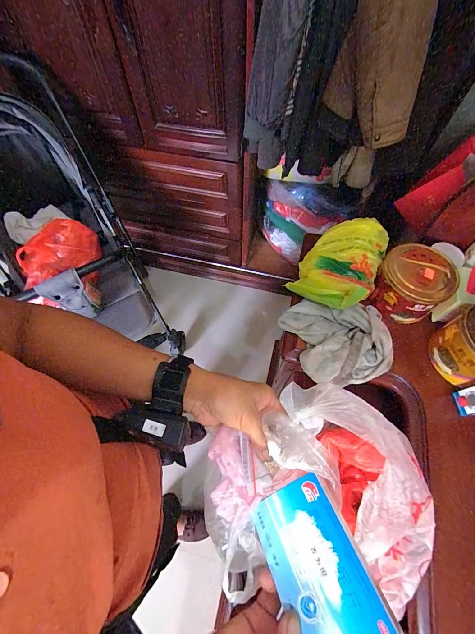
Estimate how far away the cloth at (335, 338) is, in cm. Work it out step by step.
Edges: (280, 327), (387, 327)
Physical size ≈ 21.3 cm
Apparent size = 387 − 280 = 107 px
Focal length ≈ 280 px
Depth = focal length × physical size / apparent size = 280 × 21.3 / 107 = 55.7 cm
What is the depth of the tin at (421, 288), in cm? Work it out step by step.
Edges: (375, 283), (459, 283)
Physical size ≈ 17.7 cm
Apparent size = 459 − 375 = 84 px
Depth = focal length × physical size / apparent size = 280 × 17.7 / 84 = 59.0 cm
